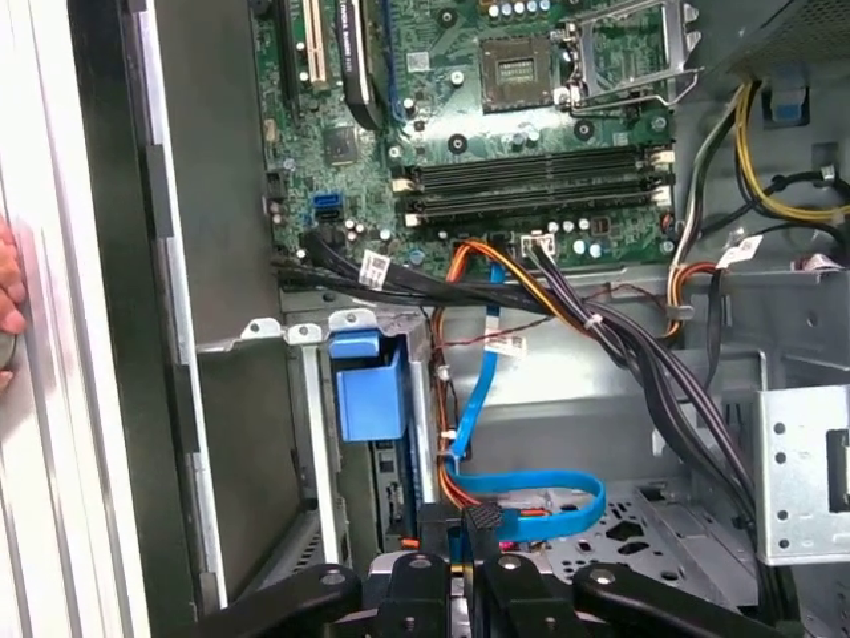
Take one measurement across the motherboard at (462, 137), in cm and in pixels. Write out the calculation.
Physical size ≈ 24.7 cm
Edge pixels: (263, 137), (672, 137)
Size in pixels = 672 - 263 = 409 px
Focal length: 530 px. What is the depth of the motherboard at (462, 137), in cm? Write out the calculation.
Distance = focal length · physical size / size in pixels = 530 · 24.7 / 409 = 32.0 cm
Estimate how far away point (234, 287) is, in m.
0.265
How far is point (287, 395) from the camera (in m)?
0.347
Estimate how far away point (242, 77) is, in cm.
30.4
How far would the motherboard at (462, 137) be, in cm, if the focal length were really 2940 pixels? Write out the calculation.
Distance = focal length · physical size / size in pixels = 2940 · 24.7 / 409 = 177.6 cm
